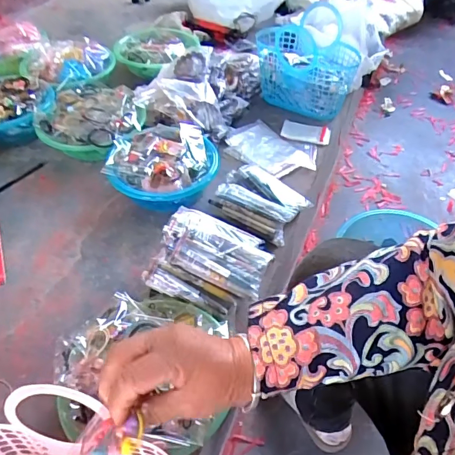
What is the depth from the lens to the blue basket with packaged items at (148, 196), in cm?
90.7
